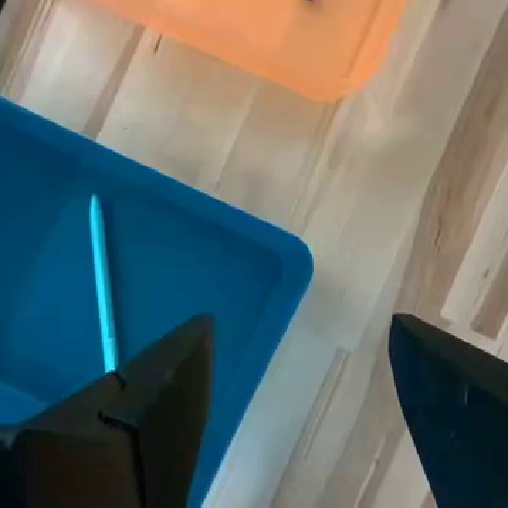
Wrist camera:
Straight-line distance, gripper fingertips to the light blue stick at pixel [102, 281]?

234 mm.

